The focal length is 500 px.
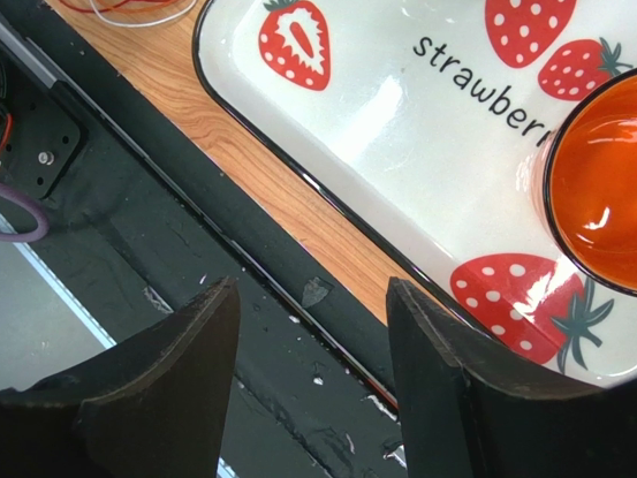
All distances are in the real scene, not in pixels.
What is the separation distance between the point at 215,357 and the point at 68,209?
1.035ft

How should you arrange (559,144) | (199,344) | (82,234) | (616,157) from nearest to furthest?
(199,344) < (559,144) < (616,157) < (82,234)

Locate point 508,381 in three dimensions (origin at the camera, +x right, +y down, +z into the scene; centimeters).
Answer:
(2.8, 2.1, 7.3)

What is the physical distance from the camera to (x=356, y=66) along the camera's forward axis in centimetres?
30.1

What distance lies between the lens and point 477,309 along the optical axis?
0.945 ft

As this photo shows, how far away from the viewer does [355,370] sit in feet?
1.080

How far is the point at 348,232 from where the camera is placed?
31.7 cm

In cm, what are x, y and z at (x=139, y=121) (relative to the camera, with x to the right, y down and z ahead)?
(-13.5, -8.9, 37.2)

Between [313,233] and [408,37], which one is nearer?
[408,37]

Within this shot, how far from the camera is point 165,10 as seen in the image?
34.1cm

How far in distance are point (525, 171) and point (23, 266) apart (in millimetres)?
379

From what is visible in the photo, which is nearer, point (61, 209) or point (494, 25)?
point (494, 25)

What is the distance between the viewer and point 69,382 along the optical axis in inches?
2.90

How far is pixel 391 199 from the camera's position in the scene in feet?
0.992

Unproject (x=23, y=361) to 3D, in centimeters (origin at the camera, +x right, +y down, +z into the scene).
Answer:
(-24.2, 10.0, 40.4)

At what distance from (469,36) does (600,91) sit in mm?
111

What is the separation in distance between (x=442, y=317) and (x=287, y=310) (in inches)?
9.19

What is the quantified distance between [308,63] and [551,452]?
292mm

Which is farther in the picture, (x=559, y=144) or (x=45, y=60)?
(x=45, y=60)

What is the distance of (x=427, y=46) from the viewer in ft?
0.944

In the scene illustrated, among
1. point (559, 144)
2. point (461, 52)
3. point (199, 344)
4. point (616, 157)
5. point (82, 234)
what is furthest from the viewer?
point (82, 234)

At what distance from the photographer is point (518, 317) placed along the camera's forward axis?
28.6 centimetres

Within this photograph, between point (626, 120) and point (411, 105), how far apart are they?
0.111m
